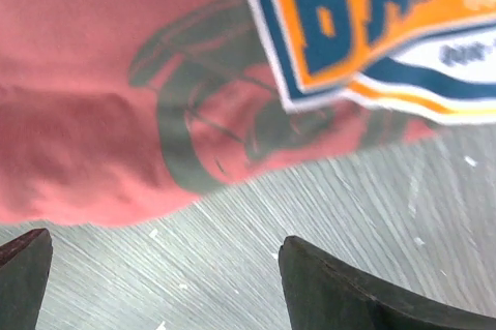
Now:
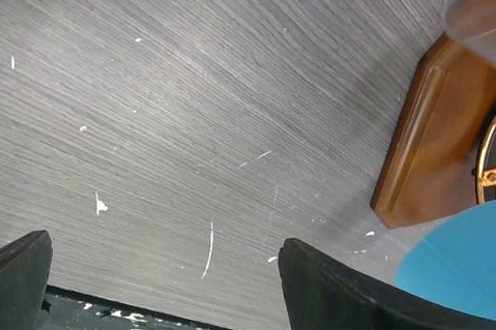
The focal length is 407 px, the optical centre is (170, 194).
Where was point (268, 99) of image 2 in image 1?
hidden
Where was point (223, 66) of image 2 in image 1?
hidden
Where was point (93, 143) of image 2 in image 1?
[185, 296]
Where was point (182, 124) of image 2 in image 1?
[271, 310]
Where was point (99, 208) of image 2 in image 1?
out of view
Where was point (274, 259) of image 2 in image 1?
out of view
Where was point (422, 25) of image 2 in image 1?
out of view
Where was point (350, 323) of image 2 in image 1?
on the gripper
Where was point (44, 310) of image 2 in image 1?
out of view
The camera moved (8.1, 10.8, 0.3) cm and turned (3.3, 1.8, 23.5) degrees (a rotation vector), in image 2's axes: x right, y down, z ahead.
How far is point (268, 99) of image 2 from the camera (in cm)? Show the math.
Match in image 1: hidden, so can't triangulate
Depth ≈ 27.1 cm
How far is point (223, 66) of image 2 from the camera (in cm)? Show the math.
Match in image 1: hidden, so can't triangulate
Depth ≈ 24.8 cm
